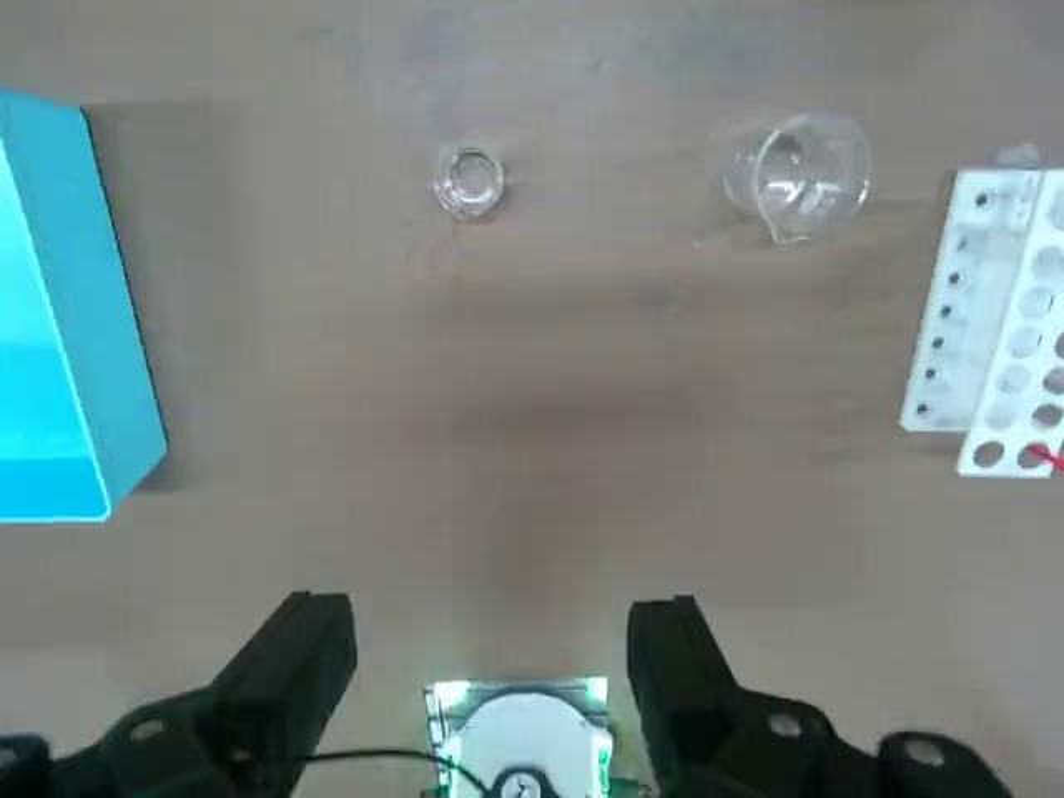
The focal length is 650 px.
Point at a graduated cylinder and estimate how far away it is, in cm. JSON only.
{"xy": [800, 172], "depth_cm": 50.4}
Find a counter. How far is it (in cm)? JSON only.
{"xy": [534, 418], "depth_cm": 58.4}
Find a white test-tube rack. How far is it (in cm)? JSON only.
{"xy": [998, 331], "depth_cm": 45.2}
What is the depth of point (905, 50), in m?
0.473
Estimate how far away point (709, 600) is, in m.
0.652
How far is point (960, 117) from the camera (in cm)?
48.8
